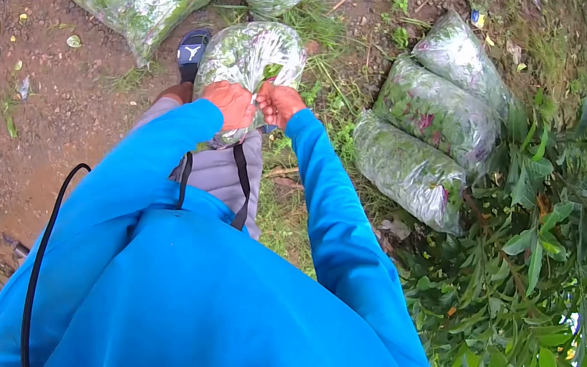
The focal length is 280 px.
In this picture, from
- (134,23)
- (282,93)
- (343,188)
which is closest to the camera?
(343,188)

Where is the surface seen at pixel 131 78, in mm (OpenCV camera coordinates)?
(-627, -427, 898)

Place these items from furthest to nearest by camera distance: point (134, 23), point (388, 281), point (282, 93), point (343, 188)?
point (134, 23), point (282, 93), point (343, 188), point (388, 281)

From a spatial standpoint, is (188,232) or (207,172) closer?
(188,232)

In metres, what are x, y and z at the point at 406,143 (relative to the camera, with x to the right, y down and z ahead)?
(0.488, -0.170, 1.098)

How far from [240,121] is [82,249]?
355 millimetres

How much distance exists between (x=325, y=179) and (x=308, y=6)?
792 millimetres

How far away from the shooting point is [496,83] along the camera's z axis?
1.000 m

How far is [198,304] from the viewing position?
18.1cm

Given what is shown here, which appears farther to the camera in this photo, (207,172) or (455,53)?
(455,53)

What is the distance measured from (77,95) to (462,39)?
5.440 feet

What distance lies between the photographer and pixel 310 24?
0.927m

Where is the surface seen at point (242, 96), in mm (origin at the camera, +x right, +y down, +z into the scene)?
(-89, -157, 473)

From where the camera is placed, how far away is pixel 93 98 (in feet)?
3.015

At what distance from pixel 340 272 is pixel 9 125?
1581 mm

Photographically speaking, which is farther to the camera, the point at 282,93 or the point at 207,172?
the point at 207,172

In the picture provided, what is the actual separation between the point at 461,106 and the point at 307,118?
820mm

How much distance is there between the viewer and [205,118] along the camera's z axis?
1.335 ft

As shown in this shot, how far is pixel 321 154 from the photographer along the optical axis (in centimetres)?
44.7

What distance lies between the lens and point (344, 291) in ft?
1.085

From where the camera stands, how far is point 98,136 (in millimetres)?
1016

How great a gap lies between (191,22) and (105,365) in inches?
41.31

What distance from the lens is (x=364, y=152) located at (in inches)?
48.59
